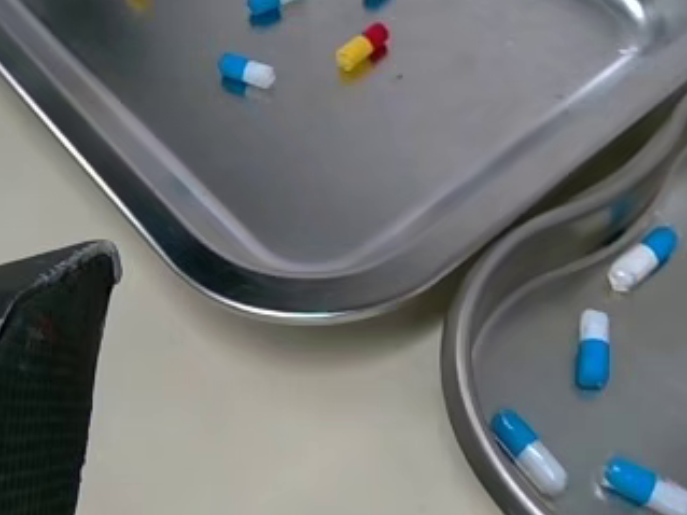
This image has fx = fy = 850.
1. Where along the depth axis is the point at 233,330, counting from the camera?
That's 8.4 in.
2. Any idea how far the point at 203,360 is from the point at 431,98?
Close to 4.5 in.
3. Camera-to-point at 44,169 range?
Maybe 9.6 in.
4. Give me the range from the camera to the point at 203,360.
Its depth is about 8.2 in.
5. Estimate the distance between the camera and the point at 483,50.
Around 10.9 in.
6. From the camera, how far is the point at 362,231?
Close to 9.3 in.
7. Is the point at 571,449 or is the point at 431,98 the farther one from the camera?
The point at 431,98.
